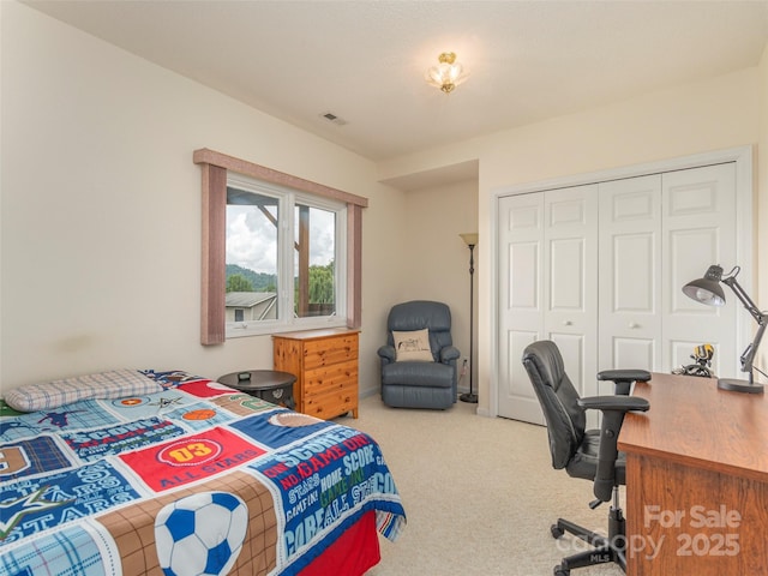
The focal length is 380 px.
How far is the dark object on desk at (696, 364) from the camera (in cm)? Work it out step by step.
Edges: (672, 372), (713, 372)
Physical span ≈ 26.3 cm
Span in pixels = 713 − 672 = 41 px
Depth = focal length × physical span / span in pixels = 380 × 26.3 / 41 = 243.8 cm
